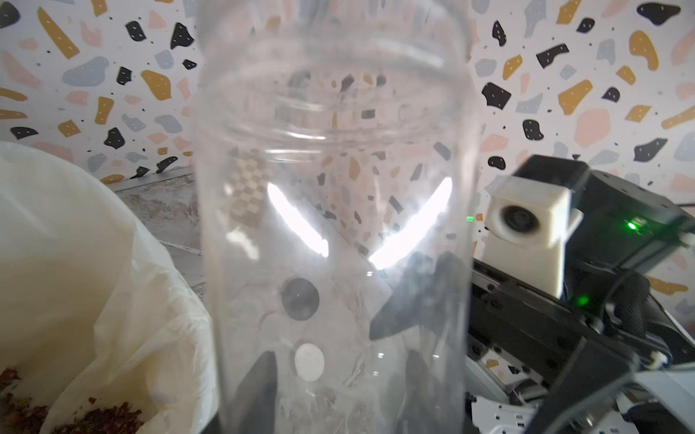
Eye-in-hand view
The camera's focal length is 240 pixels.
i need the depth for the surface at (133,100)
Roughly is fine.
448 mm
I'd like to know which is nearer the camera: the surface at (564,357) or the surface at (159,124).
the surface at (564,357)
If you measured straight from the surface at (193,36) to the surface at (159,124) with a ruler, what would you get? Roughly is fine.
180 mm
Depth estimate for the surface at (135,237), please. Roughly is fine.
168 mm
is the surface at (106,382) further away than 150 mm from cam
yep
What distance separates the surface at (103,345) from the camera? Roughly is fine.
244 mm
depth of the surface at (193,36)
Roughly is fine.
450 mm
